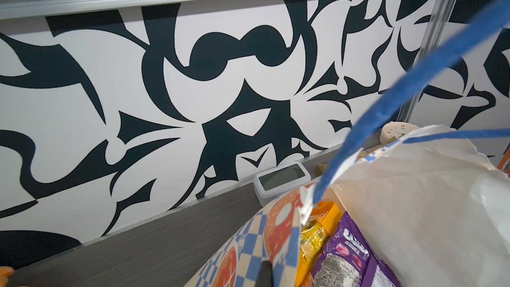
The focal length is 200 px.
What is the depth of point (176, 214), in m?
0.494
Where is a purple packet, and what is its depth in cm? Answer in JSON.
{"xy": [351, 283], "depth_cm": 24.4}
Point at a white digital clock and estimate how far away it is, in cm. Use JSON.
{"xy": [276, 181], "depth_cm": 49.6}
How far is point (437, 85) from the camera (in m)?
0.690
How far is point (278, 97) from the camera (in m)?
0.528
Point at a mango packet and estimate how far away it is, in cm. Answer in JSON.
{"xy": [320, 226], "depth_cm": 28.9}
